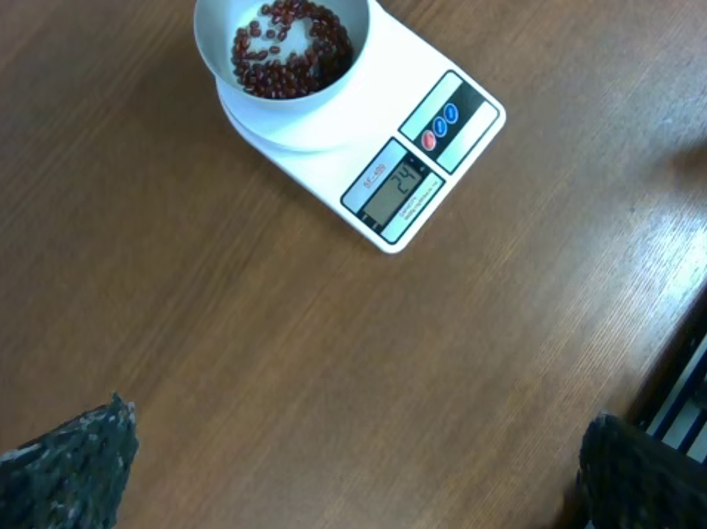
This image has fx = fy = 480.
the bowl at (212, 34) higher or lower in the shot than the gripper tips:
higher
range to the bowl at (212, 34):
34 cm
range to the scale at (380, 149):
38 cm
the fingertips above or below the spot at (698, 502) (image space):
above
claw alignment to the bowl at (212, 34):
11 cm to the left, then 7 cm up
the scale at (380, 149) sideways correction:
1 cm to the right
